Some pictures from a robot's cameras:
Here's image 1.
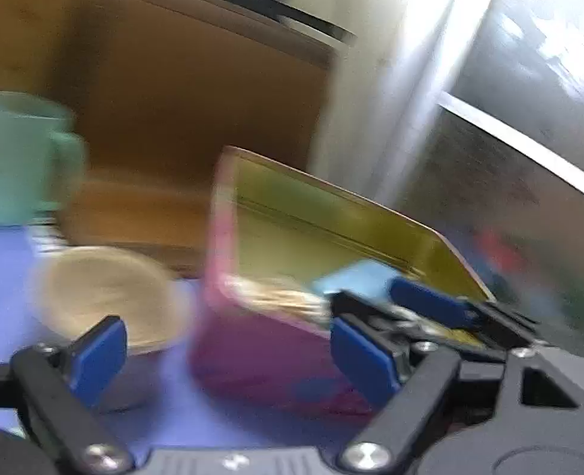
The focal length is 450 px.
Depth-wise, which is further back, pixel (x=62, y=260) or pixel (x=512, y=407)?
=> Pixel (x=62, y=260)
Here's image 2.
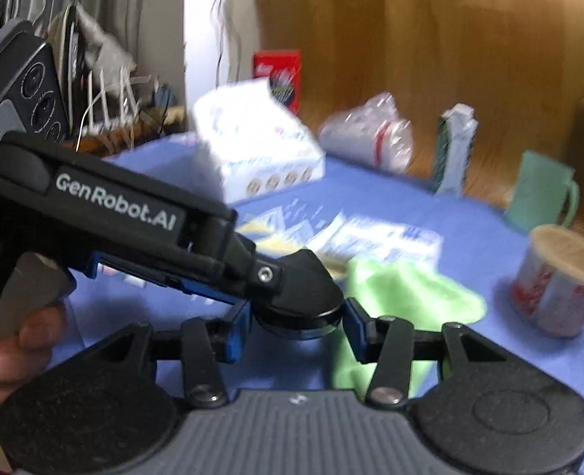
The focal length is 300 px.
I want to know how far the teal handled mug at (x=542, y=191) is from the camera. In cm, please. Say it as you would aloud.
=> Twenty-eight centimetres
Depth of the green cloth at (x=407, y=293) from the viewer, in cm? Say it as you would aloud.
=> Seventeen centimetres
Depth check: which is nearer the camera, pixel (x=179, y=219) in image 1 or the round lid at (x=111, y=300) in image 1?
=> The round lid at (x=111, y=300) in image 1
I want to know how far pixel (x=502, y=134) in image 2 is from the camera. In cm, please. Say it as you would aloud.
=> Thirty-seven centimetres
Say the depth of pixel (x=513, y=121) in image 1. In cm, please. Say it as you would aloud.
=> Fifty-six centimetres
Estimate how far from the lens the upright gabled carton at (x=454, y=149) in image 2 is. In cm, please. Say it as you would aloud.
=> Thirty-five centimetres
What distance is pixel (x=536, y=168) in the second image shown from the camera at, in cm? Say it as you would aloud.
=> Twenty-eight centimetres
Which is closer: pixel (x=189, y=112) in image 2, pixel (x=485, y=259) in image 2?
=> Pixel (x=485, y=259) in image 2
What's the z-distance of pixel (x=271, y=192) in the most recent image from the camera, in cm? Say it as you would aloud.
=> Thirty-five centimetres
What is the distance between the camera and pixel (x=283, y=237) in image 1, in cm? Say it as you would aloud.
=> Fifty centimetres
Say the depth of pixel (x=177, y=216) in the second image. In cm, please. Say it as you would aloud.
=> Seven centimetres
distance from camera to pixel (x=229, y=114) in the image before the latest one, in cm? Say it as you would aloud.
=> Forty-nine centimetres
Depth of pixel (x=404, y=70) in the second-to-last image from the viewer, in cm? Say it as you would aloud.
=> Sixty-three centimetres
